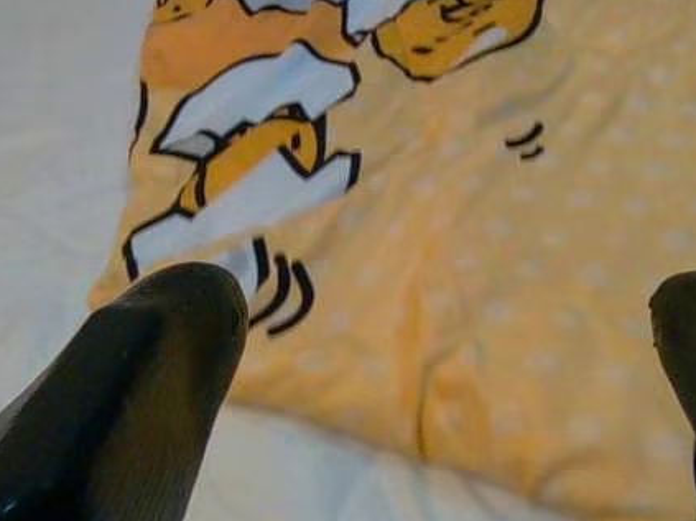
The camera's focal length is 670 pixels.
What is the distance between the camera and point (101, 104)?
19.8 in
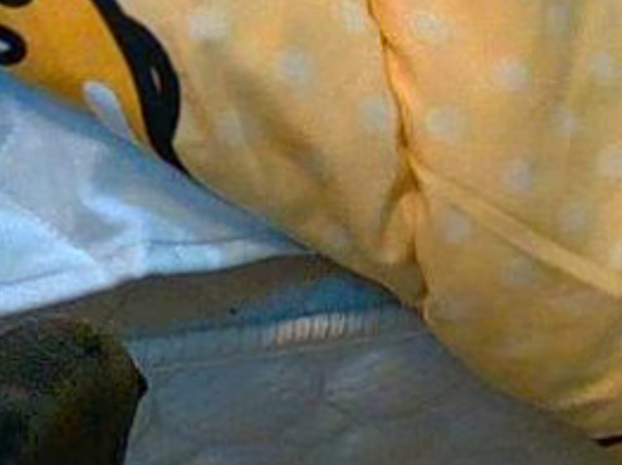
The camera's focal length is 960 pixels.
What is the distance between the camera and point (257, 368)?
14.3 in
